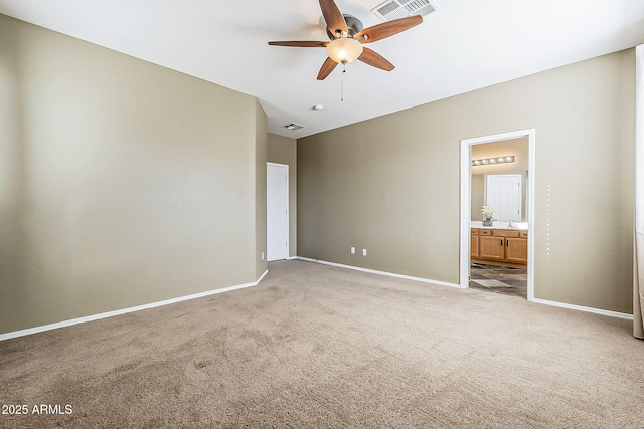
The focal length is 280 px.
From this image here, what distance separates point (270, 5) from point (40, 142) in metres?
2.47

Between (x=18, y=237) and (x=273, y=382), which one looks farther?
(x=18, y=237)

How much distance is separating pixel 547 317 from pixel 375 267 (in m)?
2.66

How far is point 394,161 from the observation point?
16.2ft

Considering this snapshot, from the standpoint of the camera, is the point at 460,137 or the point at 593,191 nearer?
the point at 593,191

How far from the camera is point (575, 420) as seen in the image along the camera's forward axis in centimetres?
152

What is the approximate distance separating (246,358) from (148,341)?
0.97m

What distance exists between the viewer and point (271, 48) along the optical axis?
3.01 m

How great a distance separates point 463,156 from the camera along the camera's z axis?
163 inches

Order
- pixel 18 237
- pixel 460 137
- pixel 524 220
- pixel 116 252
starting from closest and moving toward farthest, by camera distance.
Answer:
pixel 18 237, pixel 116 252, pixel 460 137, pixel 524 220

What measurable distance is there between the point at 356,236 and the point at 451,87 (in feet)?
9.74

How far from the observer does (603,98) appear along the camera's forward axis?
10.2 feet

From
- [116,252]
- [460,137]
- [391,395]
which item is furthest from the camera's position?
[460,137]

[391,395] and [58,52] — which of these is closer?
[391,395]

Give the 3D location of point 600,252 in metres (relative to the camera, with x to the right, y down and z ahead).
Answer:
(3.07, 0.42, 3.12)

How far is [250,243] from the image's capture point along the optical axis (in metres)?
4.31

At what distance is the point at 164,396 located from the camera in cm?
172

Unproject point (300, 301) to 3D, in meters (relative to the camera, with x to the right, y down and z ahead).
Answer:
(-0.27, 1.10, 3.57)

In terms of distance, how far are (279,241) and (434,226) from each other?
3.51 meters

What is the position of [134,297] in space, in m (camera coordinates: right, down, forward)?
(-2.13, 0.95, 3.22)

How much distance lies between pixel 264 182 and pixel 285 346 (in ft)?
10.4

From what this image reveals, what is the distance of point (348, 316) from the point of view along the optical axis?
3.06 metres

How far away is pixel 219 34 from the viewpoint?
2.77m
